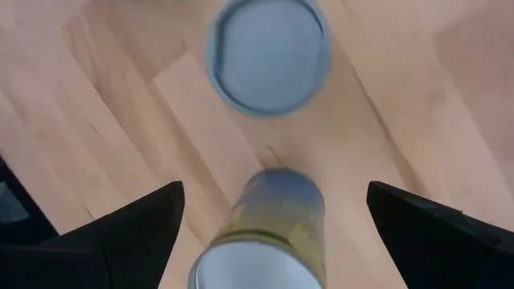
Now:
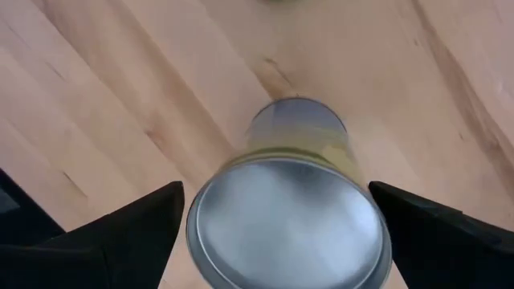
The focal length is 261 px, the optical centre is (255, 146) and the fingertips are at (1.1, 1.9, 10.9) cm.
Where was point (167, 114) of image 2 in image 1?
[182, 175]
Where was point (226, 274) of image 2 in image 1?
out of view
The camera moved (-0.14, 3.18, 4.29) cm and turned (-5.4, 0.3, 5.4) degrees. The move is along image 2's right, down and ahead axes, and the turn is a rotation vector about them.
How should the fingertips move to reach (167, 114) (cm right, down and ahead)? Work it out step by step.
Match in image 1: (182, 175)
Lens distortion: small
Without the rotation = (182, 175) rotated by (5.4, -0.3, -5.4) degrees = (183, 157)
Shift in y = 157 - 114 = 43 px
Pixels from centre = 157 - 146 = 11 px
Depth = (focal length · move down - pixels from centre · move ahead) / shift = (261 · 3.18 - 11 · 4.29) / 43 = (829.98 - 47.19) / 43 = 782.79 / 43 = 18.2 cm
Right of the camera = (x - centre x) · depth / focal length = (167 - 255) · 18.2 / 261 = -6.1 cm
Down from the camera = (y - centre y) · depth / focal length = (114 - 146) · 18.2 / 261 = -2.2 cm
Offset = (right, down, depth) - fingertips = (-6.1, -2.2, 18.2) - (1.1, 1.9, 10.9) = (-7.2, -4.1, 7.3) cm
Is that point where the fingertips would close? no
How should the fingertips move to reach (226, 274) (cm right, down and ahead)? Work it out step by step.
Match in image 1: out of view, so can't triangulate
Estimated depth ≈ 10.3 cm
Right of the camera = (x - centre x) · depth / focal length = (226 - 255) · 10.3 / 261 = -1.1 cm
Down from the camera = (y - centre y) · depth / focal length = (274 - 146) · 10.3 / 261 = 5.1 cm
Offset = (right, down, depth) - fingertips = (-1.1, 5.1, 10.3) - (1.1, 1.9, 10.9) = (-2.2, 3.2, -0.6) cm
Is that point where the fingertips would close? no
